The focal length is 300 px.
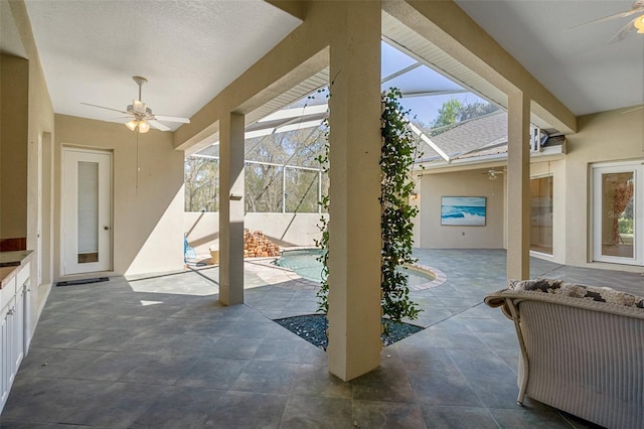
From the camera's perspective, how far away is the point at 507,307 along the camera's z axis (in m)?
1.92

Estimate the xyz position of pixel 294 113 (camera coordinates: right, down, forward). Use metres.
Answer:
(-0.64, -2.36, 7.00)

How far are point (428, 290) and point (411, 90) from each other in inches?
169

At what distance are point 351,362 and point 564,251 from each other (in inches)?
290

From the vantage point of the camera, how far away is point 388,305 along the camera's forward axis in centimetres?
258

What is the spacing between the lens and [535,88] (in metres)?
4.50

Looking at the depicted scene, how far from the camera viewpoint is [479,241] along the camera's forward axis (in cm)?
1011

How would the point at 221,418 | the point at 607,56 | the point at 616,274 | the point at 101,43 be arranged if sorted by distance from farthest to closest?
1. the point at 616,274
2. the point at 607,56
3. the point at 101,43
4. the point at 221,418

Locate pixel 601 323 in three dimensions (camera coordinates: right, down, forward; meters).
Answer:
(1.45, 0.57, 1.55)

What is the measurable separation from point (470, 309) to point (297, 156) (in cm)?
836

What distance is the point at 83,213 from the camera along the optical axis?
544 cm

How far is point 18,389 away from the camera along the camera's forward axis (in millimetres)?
2074

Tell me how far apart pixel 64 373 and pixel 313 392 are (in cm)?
193

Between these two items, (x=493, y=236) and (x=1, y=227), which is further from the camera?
(x=493, y=236)

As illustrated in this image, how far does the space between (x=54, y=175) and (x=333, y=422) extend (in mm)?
5904

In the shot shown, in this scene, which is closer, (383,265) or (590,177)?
(383,265)

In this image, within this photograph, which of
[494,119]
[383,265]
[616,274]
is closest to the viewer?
[383,265]

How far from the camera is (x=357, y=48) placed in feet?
7.21

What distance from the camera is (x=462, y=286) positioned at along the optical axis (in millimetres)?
4980

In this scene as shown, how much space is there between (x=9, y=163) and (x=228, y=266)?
7.64 feet

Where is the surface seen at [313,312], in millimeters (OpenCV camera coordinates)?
(-105, 1206, 3689)

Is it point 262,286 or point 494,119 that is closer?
point 262,286

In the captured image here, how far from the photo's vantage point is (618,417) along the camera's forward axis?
159cm
